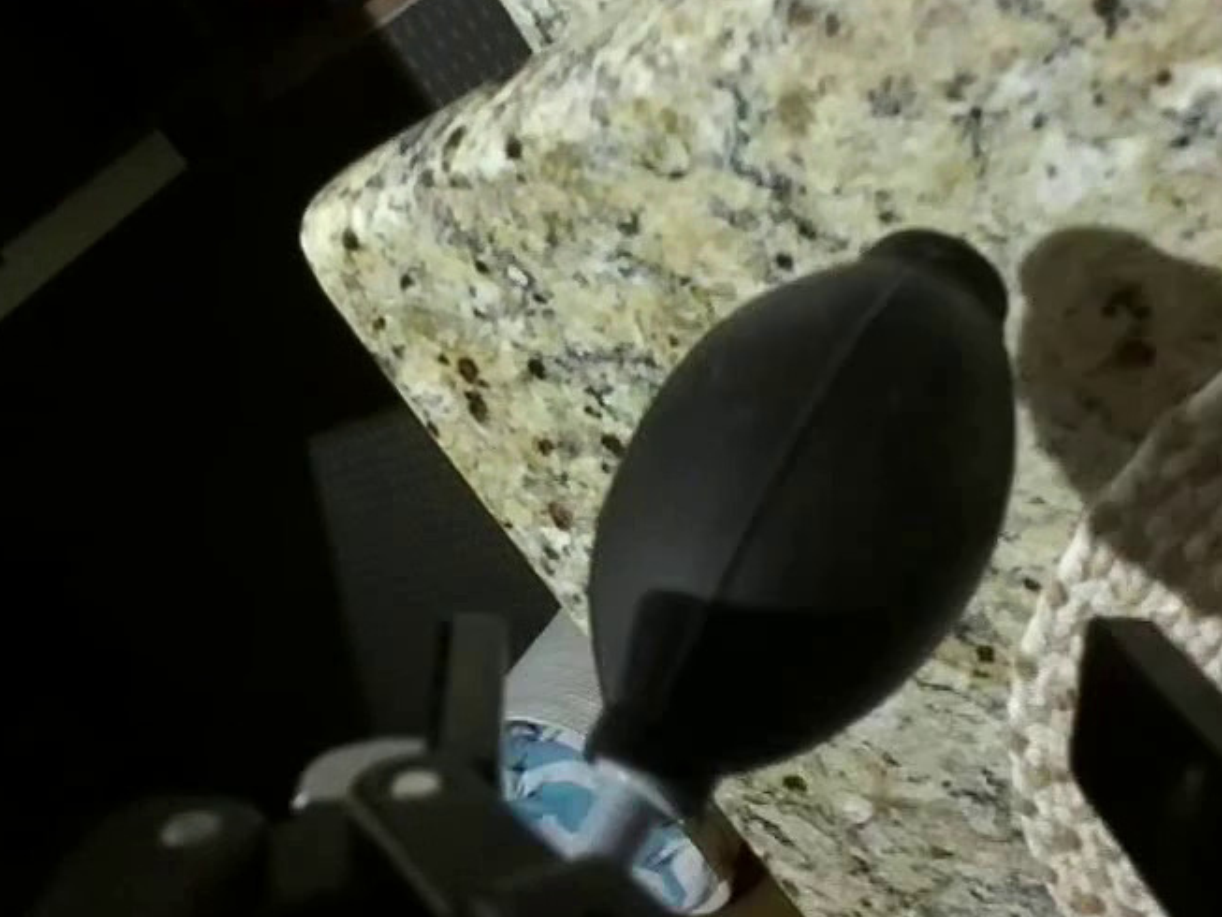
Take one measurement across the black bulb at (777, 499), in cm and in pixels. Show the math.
Physical size ≈ 4.8 cm
Opposite edges: (640, 423), (965, 605)
Apparent size = √((965 − 640)² + (605 − 423)²) = 372 px
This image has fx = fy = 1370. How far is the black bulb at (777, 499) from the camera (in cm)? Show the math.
Distance from the camera = focal length × physical size ÷ apparent size = 1370 × 4.8 ÷ 372 = 17.7 cm
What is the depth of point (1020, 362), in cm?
25.2
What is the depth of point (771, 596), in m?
0.162
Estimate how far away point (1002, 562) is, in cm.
28.8
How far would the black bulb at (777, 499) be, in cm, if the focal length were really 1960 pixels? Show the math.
Distance from the camera = focal length × physical size ÷ apparent size = 1960 × 4.8 ÷ 372 = 25.3 cm
